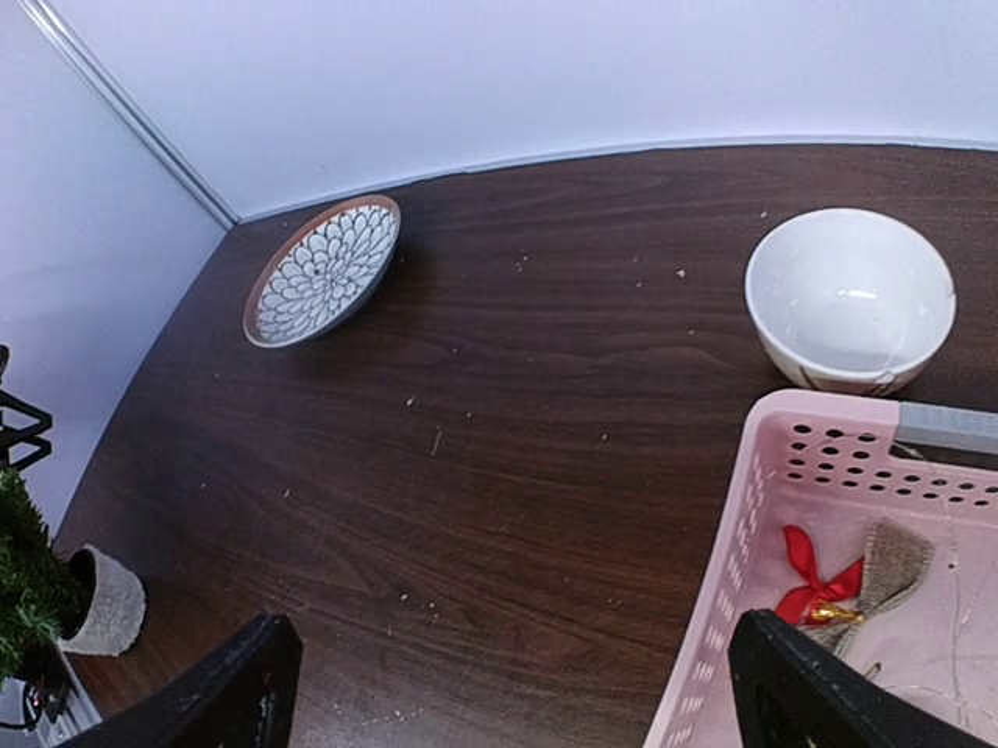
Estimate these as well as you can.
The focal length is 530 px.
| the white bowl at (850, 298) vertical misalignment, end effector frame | up by 0.019 m |
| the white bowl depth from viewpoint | 0.268 m |
